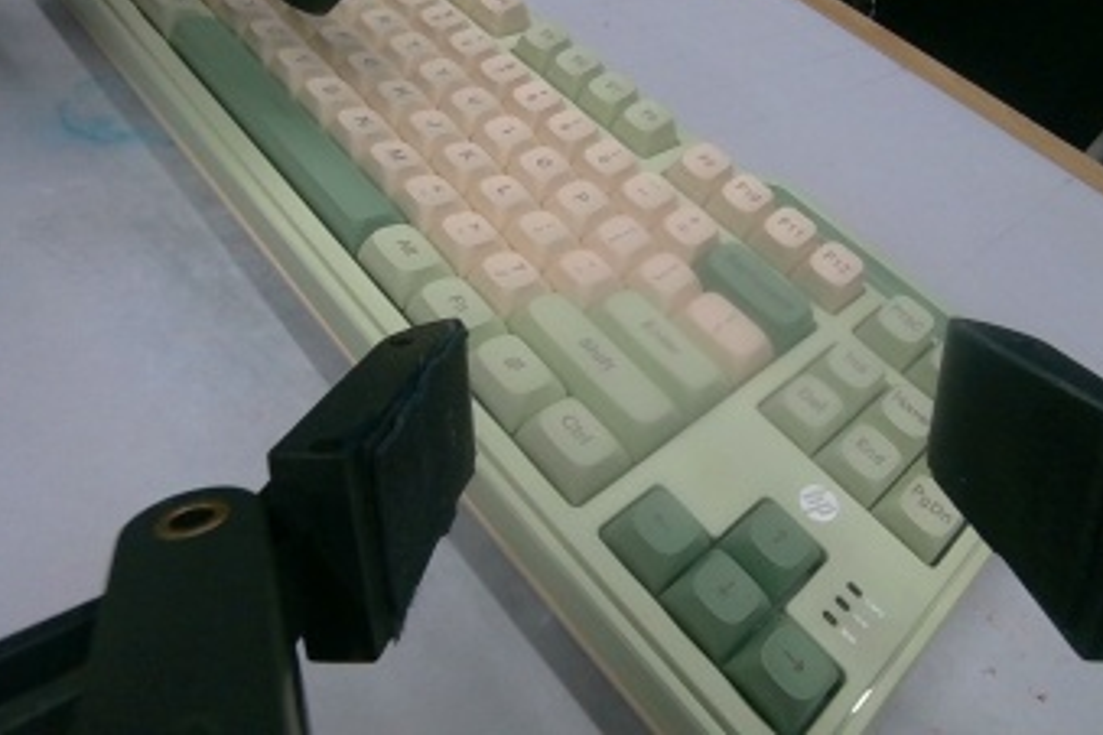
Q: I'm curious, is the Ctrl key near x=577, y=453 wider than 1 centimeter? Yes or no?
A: Yes.
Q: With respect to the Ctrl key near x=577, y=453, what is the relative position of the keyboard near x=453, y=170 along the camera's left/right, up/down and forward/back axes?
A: 4.3 centimeters left, 7.8 centimeters up and 5.4 centimeters forward.
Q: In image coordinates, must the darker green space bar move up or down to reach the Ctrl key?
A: Down.
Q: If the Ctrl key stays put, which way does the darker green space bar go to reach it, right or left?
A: Right.
